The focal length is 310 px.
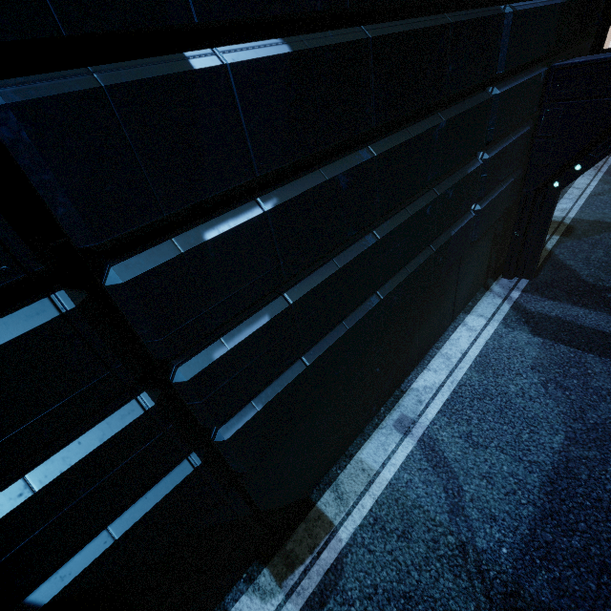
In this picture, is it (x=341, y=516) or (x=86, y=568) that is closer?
(x=86, y=568)

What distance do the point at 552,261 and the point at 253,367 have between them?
10.1 m

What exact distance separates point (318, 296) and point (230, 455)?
1.91 meters

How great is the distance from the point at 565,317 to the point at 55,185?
946 cm

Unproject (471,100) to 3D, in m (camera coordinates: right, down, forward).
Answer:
(2.36, -2.91, 4.34)

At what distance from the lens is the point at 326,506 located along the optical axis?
200 inches

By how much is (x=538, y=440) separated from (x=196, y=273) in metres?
6.26

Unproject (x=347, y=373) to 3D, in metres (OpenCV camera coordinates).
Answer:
(0.64, 1.06, 4.74)

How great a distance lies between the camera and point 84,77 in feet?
4.95

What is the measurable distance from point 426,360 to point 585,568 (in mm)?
3858

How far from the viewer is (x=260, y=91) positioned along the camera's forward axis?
82.7 inches

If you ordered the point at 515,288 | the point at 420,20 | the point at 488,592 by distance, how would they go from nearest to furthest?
the point at 420,20, the point at 488,592, the point at 515,288

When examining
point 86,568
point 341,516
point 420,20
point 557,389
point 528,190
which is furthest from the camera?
point 528,190

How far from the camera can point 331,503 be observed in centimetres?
511

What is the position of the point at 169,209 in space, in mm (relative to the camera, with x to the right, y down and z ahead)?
(-865, -610, 1942)

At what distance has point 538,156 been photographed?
267 inches

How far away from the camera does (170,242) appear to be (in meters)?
2.08

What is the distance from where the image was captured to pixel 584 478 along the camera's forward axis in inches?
186

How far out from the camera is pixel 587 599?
3762mm

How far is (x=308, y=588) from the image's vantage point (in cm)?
432

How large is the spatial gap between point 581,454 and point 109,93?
24.2ft

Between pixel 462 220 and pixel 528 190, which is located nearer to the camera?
pixel 462 220

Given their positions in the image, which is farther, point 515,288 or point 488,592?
point 515,288
